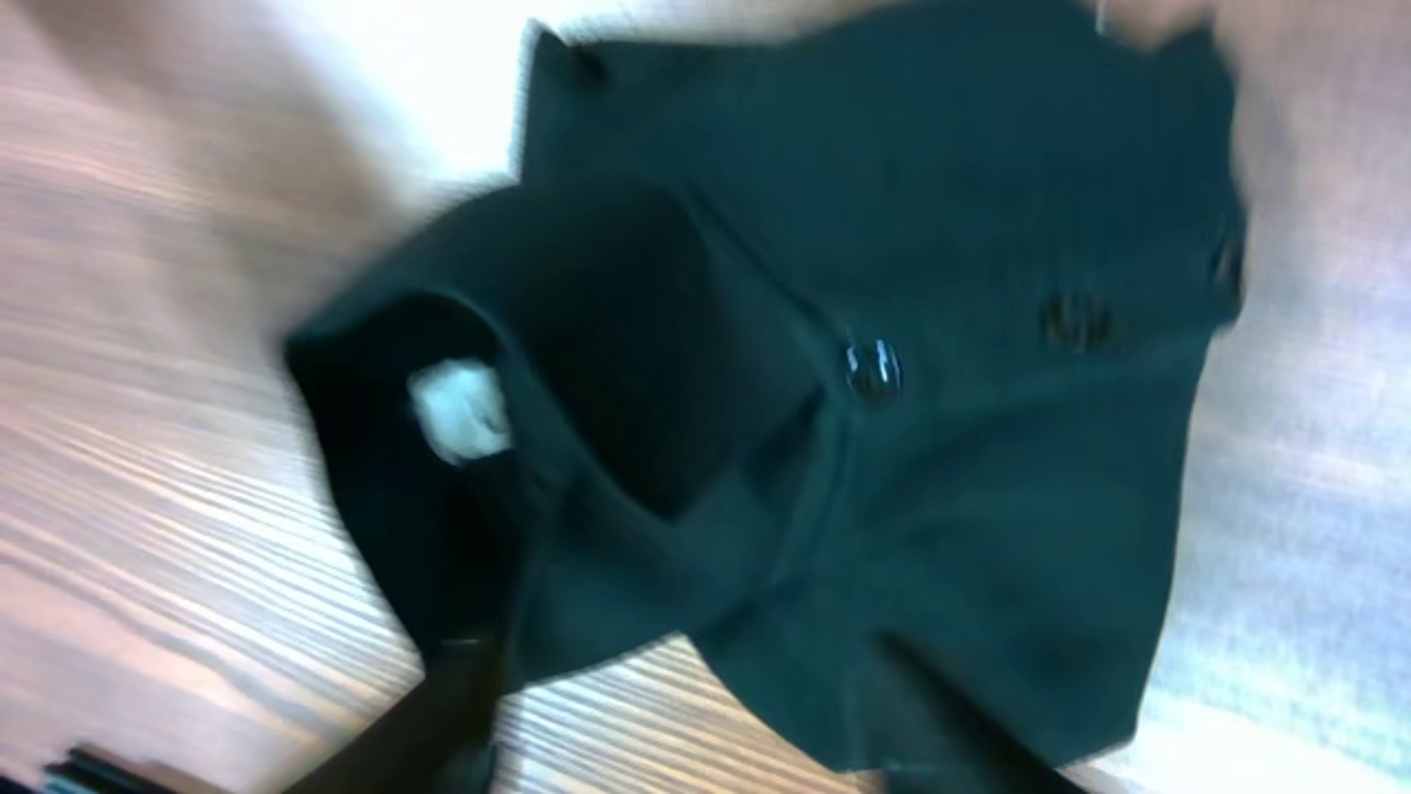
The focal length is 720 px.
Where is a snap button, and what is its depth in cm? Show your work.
Position in the image: (874, 365)
Edges: (871, 340), (876, 404)
Size in the image = √((876 − 871)² + (404 − 340)²) = 64 px
Actual size ≈ 1.8 cm
Distance = focal length × actual size ÷ size in the image = 720 × 1.8 ÷ 64 = 20.2 cm
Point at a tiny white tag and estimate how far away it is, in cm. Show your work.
Position in the image: (457, 398)
Edges: (447, 363), (474, 458)
Size in the image = √((474 − 447)² + (458 − 363)²) = 99 px
Actual size ≈ 3.7 cm
Distance = focal length × actual size ÷ size in the image = 720 × 3.7 ÷ 99 = 26.9 cm
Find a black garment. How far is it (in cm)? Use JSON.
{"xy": [841, 290], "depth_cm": 20.5}
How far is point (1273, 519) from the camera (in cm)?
21.9
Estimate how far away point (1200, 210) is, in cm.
18.4
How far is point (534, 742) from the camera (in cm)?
33.2
